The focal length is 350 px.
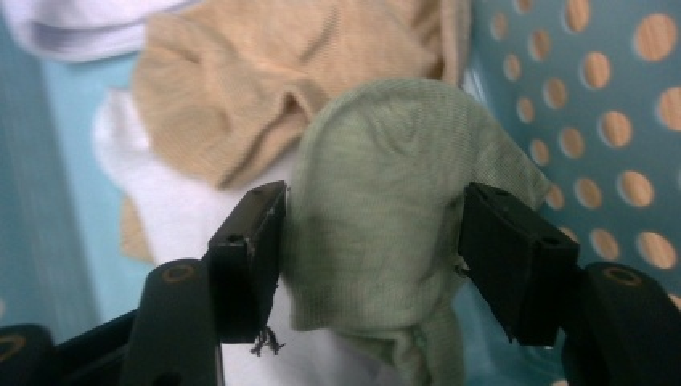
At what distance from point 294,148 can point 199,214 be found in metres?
0.037

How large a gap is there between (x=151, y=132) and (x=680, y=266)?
5.88 inches

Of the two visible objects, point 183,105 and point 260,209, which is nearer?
point 260,209

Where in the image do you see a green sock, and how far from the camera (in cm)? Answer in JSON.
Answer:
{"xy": [386, 217], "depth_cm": 9.7}

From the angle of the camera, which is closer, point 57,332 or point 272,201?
point 272,201

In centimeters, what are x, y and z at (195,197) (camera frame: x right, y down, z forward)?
(-4.6, 0.1, 11.2)

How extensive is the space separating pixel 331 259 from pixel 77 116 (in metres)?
0.124

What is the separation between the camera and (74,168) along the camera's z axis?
0.141 m

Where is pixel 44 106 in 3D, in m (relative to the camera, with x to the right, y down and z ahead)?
(-0.121, -0.035, 0.142)

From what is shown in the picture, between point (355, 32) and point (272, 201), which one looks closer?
point (272, 201)

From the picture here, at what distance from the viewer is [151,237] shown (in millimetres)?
112

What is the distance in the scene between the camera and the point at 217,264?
0.067 meters

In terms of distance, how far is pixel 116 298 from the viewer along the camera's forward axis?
0.452 feet

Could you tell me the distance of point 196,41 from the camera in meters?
0.124

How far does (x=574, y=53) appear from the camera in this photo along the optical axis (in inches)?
3.54

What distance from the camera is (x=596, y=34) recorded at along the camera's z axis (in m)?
0.082

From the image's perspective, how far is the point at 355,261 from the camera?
0.096 m

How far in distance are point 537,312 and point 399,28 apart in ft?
0.303
